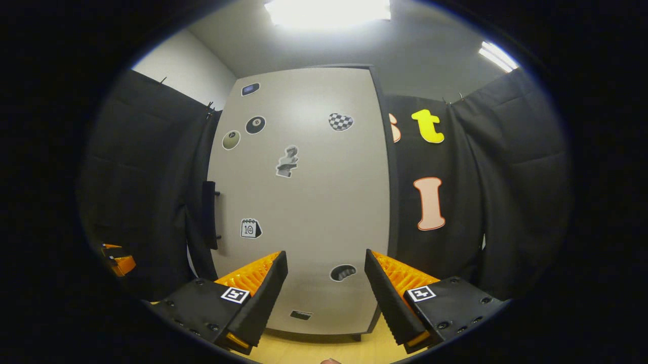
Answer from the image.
Query: Distance of the spot at <333, 281> from the lens, in inches? Roughly is fine. Answer in JSON.
Result: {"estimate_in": 10}
Query: Not the pixel distance, the real one: how far is the spot at <333, 281> from the spot at <424, 136>, in inches? Roughly is fine. Answer in JSON.
Result: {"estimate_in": 37}
Query: Depth reading at the spot at <360, 155>, in inches? Roughly is fine. Answer in JSON.
Result: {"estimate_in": 11}
Query: Is the camera more than 4.8 inches away from the spot at <351, 236>? Answer in JSON.
Result: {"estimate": true}
Query: Please tell me the depth of the spot at <329, 173> as seen from the camera. (in inches) Roughly is fine. Answer in JSON.
Result: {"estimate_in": 11}
Query: Which is the more distant of the spot at <348, 178> and the spot at <424, 136>? Answer in JSON.
Result: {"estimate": "spot at <424, 136>"}
Query: what is distance of the spot at <329, 265> to the camera
(in inches) Roughly is fine. Answer in JSON.
Result: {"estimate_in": 10}
